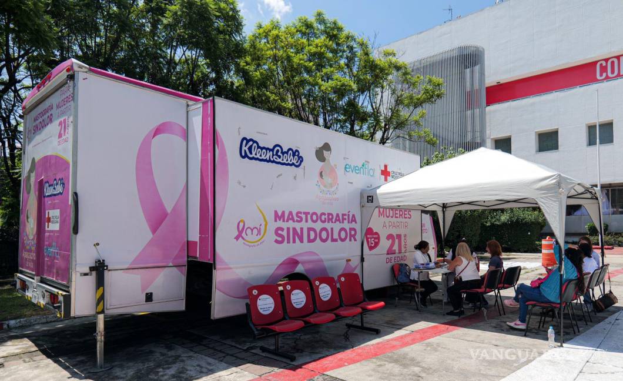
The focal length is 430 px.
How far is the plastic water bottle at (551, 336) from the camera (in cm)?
594.5
